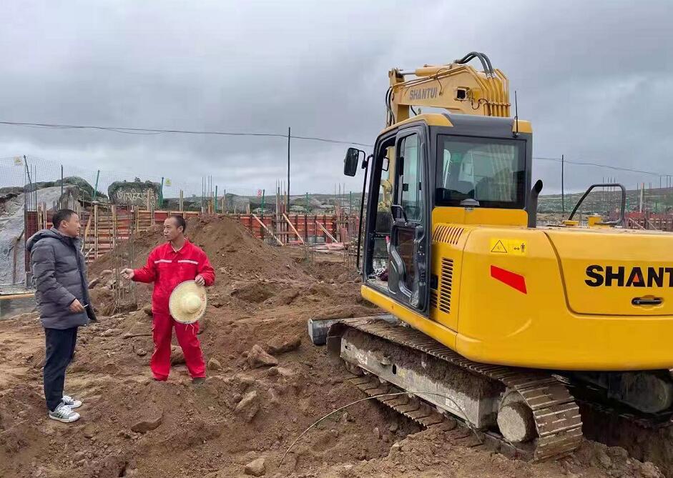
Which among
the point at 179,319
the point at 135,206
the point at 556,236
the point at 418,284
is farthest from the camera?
the point at 135,206

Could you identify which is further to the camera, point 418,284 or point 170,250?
point 170,250

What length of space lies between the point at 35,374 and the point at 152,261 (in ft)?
6.78

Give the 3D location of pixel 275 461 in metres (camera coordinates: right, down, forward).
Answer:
(-0.50, 1.84, 4.28)

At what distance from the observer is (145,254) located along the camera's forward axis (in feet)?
41.9

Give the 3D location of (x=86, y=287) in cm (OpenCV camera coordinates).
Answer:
(-234, 46, 486)

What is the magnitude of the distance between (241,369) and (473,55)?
4327mm

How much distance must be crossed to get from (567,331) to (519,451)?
3.04ft

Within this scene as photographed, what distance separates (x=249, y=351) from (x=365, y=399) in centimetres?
193

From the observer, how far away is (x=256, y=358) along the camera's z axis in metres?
5.94

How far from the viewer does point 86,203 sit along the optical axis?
2091cm

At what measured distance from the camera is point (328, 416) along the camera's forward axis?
500 centimetres

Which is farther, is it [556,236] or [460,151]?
[460,151]

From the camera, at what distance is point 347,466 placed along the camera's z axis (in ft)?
12.3

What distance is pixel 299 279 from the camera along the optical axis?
12.2 meters

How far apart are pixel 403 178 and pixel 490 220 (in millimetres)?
846

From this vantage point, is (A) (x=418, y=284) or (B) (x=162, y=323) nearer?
(A) (x=418, y=284)

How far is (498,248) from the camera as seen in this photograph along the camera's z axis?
132 inches

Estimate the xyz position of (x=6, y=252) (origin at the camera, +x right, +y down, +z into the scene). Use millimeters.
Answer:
(-10081, 415, 15836)

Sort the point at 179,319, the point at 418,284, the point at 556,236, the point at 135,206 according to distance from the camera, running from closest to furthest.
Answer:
the point at 556,236 < the point at 418,284 < the point at 179,319 < the point at 135,206

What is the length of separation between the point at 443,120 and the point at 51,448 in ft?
13.8

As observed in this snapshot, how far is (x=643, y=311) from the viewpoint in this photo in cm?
331

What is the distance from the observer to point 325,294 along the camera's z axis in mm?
9125
